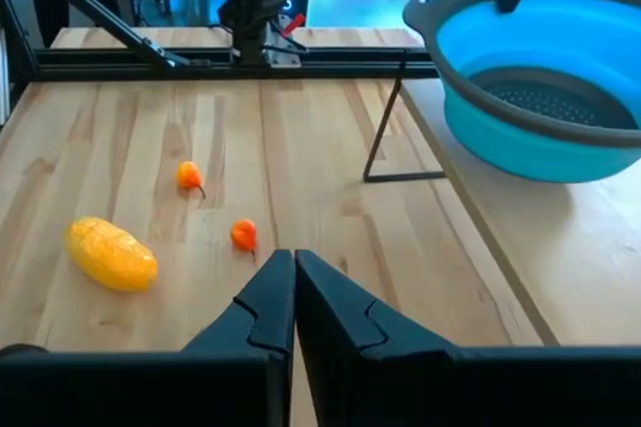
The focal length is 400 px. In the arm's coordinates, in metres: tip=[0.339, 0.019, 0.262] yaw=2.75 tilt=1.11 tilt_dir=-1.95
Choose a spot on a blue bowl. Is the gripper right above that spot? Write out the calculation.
Blue bowl: at (578, 32)
Where the gripper would land: below the picture
Offset right in the picture ≈ 0.250 m
Offset up in the picture ≈ 0.271 m
Picture right, in the arm's axes = (cos(yaw), sin(yaw)) = (cos(2.75), sin(2.75)) = (-0.924, 0.382)
Picture up, in the arm's axes = (-sin(yaw), cos(yaw)) = (-0.382, -0.924)
Move = offset right × picture right + offset up × picture up = 0.250 × (-0.924, 0.382) + 0.271 × (-0.382, -0.924) = (-0.335, -0.155) m
Target = tip + move = (0.339, 0.019) + (-0.335, -0.155) = (0.004, -0.136) m
Length of the move = √((-0.335)² + (-0.155)²) = 0.369 m
Lined up (within 0.02 m)? 0.369 ≥ 0.02, so no
